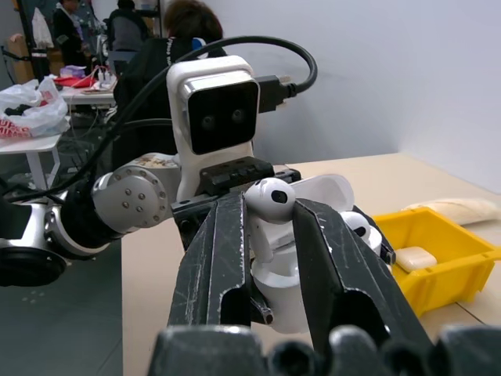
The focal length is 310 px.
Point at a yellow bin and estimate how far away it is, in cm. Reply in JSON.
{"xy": [425, 282], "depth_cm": 31.0}
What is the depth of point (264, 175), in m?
0.175
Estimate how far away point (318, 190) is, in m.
0.124
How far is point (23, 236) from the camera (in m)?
0.265
